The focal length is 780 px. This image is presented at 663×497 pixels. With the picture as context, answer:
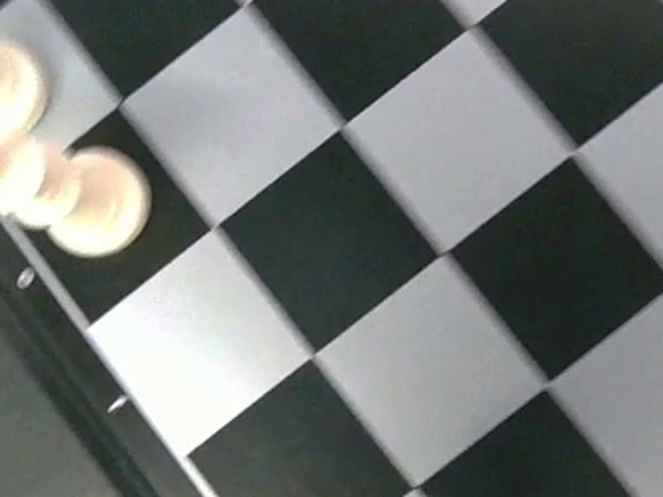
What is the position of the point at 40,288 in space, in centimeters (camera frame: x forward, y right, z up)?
(15.6, -5.7, -0.8)

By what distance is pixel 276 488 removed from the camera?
0.146 m

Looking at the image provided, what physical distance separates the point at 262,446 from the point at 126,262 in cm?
4.4

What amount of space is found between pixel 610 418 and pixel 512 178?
49 millimetres

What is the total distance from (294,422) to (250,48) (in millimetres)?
73

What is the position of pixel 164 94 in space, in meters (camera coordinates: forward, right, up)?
(0.159, -0.033, 0.030)

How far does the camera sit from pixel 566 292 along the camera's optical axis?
0.145 m

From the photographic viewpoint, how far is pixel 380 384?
14.6 cm

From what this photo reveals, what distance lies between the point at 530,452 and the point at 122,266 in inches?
3.38

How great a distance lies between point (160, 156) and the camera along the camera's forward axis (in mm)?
157

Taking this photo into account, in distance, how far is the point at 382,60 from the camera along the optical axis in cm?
15.5

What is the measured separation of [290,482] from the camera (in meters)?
0.146

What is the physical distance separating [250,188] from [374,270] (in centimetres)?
2.9

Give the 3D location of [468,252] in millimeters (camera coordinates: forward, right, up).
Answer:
(148, 26, -1)

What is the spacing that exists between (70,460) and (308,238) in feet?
0.234

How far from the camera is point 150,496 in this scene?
149 millimetres

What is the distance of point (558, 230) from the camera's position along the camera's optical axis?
14.6 cm

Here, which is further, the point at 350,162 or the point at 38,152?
the point at 350,162

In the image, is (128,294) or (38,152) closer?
(38,152)

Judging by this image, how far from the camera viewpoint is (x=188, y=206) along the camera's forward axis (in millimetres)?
155

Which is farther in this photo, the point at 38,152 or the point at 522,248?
the point at 522,248
